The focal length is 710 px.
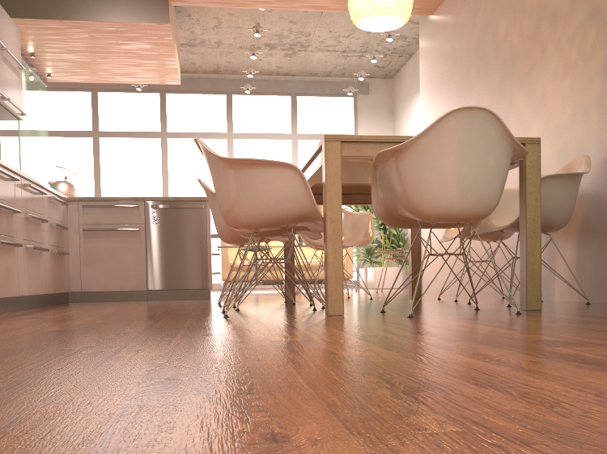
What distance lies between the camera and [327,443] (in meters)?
0.72

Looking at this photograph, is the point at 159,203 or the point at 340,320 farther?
the point at 159,203

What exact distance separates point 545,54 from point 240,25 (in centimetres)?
533

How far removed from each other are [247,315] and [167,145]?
27.5 feet

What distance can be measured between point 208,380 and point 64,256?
200 inches

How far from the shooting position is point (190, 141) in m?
11.5

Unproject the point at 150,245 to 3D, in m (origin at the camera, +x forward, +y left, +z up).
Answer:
(6.23, 1.31, -0.17)

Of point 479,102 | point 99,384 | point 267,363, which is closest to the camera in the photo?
point 99,384

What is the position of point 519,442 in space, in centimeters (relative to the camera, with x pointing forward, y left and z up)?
(70, -22, -22)

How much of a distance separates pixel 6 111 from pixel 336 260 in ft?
12.4

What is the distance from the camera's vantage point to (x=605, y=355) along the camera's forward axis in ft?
4.72

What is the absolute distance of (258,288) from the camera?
11.4 meters

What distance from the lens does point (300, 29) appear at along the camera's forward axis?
9609mm

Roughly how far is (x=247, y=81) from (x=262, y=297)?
576 centimetres

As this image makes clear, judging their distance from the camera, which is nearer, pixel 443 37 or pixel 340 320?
pixel 340 320

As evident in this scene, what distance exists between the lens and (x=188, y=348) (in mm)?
1791

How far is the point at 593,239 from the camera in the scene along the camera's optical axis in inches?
165

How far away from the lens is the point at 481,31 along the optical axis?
608cm

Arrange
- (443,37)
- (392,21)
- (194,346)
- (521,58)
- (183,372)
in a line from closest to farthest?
1. (183,372)
2. (194,346)
3. (392,21)
4. (521,58)
5. (443,37)

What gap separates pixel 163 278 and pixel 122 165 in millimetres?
5504

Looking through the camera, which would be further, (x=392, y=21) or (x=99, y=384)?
(x=392, y=21)

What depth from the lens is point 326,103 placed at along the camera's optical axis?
11770 mm

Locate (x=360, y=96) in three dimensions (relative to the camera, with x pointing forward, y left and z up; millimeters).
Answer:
(11859, -931, 2094)
